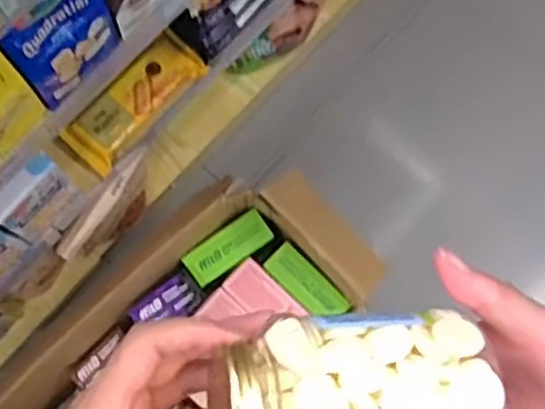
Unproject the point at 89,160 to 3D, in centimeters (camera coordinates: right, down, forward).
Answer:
(-24.2, -5.9, 100.5)

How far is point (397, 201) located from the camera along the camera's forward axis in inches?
78.95

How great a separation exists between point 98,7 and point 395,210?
1441mm

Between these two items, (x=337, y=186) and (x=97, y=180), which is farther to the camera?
(x=337, y=186)

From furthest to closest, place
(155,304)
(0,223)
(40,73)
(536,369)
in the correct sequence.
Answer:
(155,304)
(0,223)
(40,73)
(536,369)

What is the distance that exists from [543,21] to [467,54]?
0.601ft

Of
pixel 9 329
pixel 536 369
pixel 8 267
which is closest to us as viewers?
pixel 536 369

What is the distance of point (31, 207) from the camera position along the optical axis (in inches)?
34.69

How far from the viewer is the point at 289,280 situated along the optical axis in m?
1.166

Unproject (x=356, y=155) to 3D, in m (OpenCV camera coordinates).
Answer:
(0.212, -0.124, 1.962)

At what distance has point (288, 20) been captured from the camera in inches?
51.26

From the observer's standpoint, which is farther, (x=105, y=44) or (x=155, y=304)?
(x=155, y=304)

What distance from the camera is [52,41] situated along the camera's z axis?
0.661 metres

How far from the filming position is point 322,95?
6.239 feet

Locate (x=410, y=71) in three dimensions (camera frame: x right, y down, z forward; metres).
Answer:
(0.321, -0.311, 1.812)

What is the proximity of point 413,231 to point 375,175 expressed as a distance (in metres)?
0.191

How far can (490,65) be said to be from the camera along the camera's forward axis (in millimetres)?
1718

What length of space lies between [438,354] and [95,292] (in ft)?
3.679

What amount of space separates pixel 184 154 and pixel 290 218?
0.382 m

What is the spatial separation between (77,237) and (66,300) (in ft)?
1.147

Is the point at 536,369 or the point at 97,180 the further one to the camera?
the point at 97,180

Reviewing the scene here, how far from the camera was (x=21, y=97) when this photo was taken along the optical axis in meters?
0.684

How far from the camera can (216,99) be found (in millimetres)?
1386
